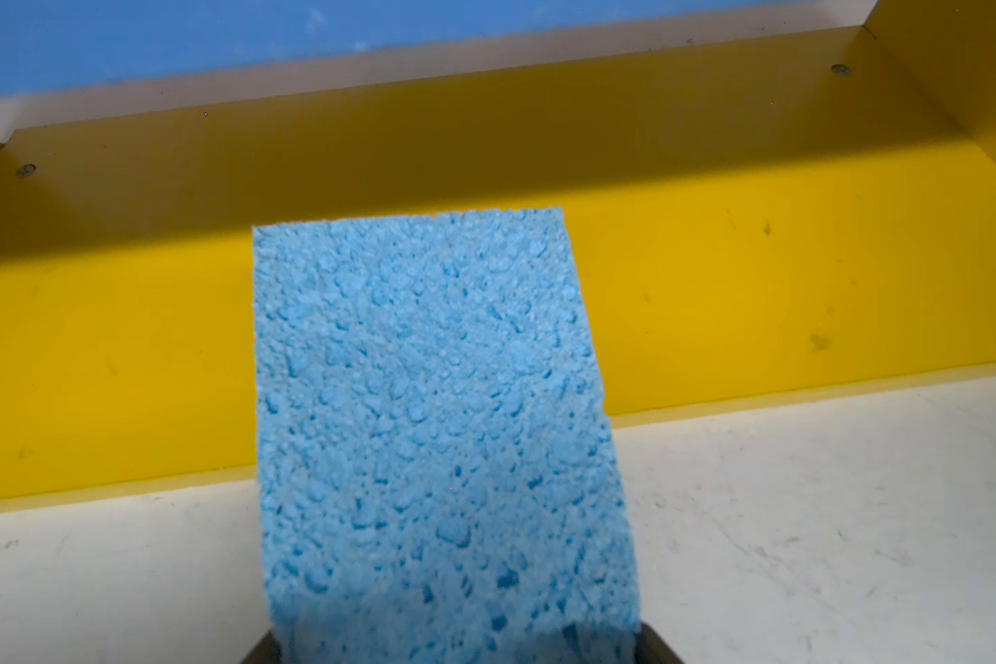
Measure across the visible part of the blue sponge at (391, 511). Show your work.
True span ≈ 7.2 cm
Edge pixels: (262, 516), (623, 503)
Span in the image = √((623 − 262)² + (516 − 503)²) = 361 px
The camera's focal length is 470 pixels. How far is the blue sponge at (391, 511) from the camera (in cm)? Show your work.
Distance from the camera = focal length × true span / span in the image = 470 × 7.2 / 361 = 9.4 cm
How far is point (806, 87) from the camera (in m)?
0.238
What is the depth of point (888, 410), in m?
0.172
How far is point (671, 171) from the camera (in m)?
0.215
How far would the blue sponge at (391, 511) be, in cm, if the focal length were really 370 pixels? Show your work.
Distance from the camera = focal length × true span / span in the image = 370 × 7.2 / 361 = 7.4 cm
